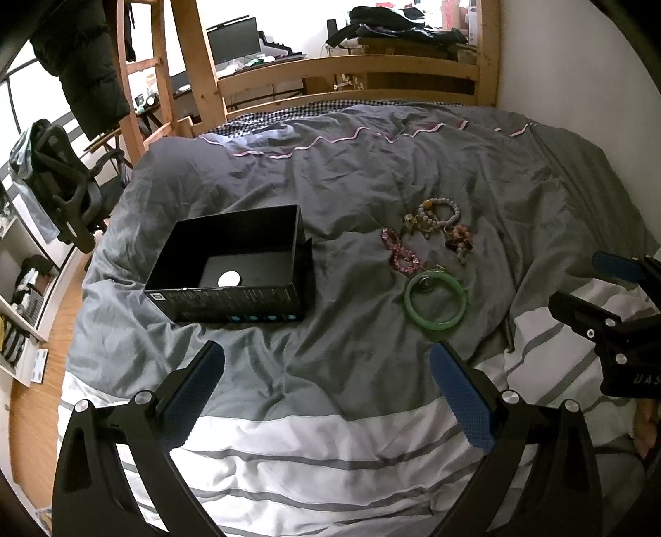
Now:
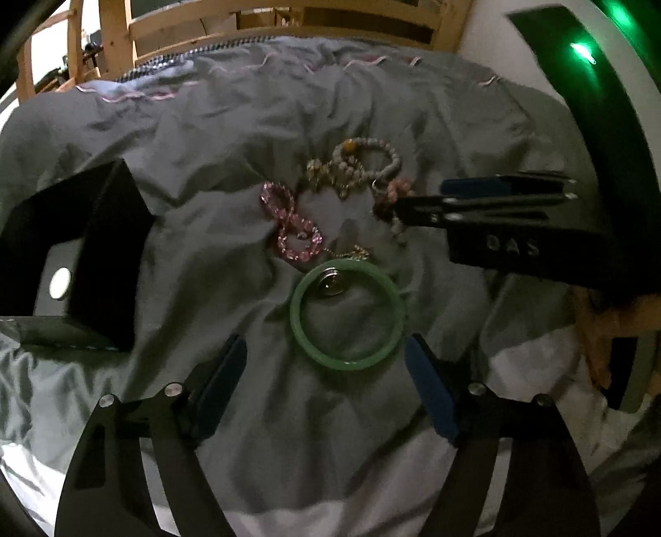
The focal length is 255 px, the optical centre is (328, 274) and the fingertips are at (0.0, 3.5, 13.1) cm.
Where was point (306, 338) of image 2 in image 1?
[415, 311]
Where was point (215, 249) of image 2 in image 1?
[365, 263]
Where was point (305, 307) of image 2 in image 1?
[412, 296]
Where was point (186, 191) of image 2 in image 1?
[335, 231]
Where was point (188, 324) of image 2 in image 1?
[348, 302]
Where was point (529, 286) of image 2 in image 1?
[540, 278]
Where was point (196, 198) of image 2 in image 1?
[344, 235]
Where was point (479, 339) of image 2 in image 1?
[510, 311]
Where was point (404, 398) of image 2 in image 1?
[469, 343]
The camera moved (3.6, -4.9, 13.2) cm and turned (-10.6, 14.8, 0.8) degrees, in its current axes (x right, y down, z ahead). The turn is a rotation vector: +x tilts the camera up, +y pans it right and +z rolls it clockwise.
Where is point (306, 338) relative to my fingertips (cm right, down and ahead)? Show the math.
Same point in image 1: (415, 311)
Lens distortion: small
Without the rotation = (415, 311) rotated by (10.6, -14.8, -0.8) degrees = (346, 262)
Disparity in y = 262 - 338 = -76 px
Pixels from centre = 262 - 274 = -12 px
Depth = (focal length · move down - pixels from centre · move ahead) / disparity = (255 · (-4.9) - (-12) · 13.2) / (-76) = (-1249.5 - (-158.4)) / (-76) = -1091.1 / (-76) = 14.4 cm
Right of the camera = (x - centre x) · depth / focal length = (306 - 328) · 14.4 / 255 = -1.2 cm
Down from the camera = (y - centre y) · depth / focal length = (338 - 274) · 14.4 / 255 = 3.6 cm
Offset = (right, down, depth) - fingertips = (-1.2, 3.6, 14.4) - (0.0, 3.5, 13.1) = (-1.2, 0.1, 1.3) cm
Between the fingers? maybe
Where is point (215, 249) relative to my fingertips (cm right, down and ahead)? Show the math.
Same point in image 1: (365, 263)
Lens distortion: too large to triangulate
Depth by eye ≈ 14.6 cm
Right of the camera ≈ -7.0 cm
Down from the camera ≈ -1.6 cm
Offset = (right, down, depth) - fingertips = (-7.0, -1.6, 14.6) - (0.0, 3.5, 13.1) = (-7.0, -5.1, 1.5) cm
Between the fingers? no
